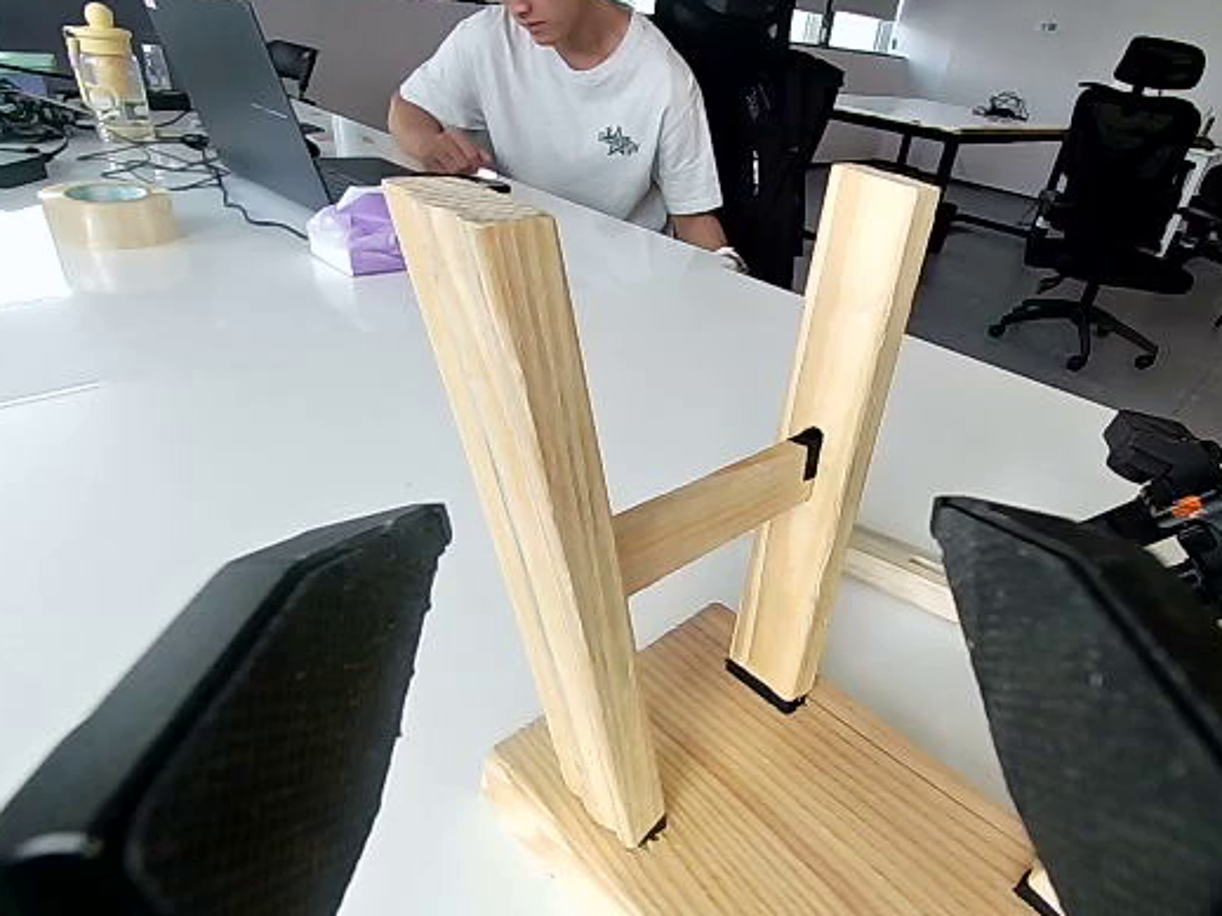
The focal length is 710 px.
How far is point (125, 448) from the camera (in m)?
0.448
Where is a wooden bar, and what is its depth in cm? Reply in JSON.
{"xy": [679, 526], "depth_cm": 22.8}
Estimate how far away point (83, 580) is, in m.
0.354
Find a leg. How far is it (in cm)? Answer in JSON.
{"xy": [862, 283], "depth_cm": 24.8}
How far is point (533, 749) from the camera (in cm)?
27.7
